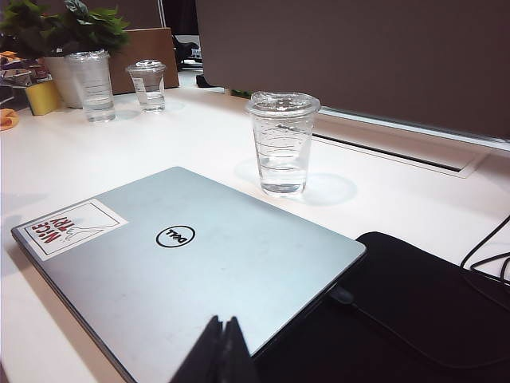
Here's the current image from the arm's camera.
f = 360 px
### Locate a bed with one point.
I can't answer that: there isn't a bed in the photo.

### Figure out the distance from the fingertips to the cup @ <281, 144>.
36.8 cm in a straight line.

